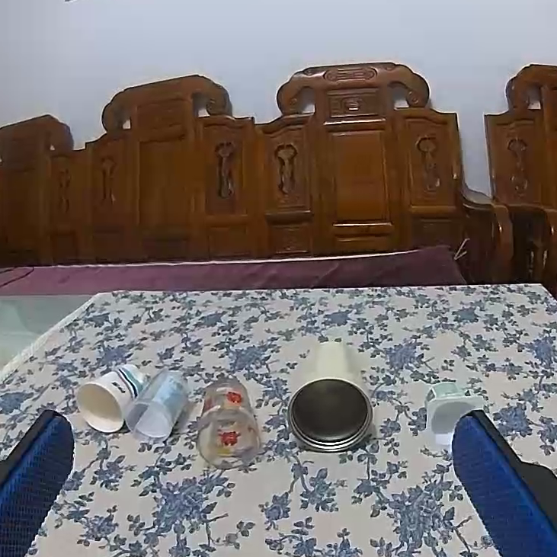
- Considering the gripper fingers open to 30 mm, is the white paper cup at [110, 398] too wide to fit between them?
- yes
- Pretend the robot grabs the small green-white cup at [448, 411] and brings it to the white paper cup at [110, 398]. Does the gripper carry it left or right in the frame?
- left
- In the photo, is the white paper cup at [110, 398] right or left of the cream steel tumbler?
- left
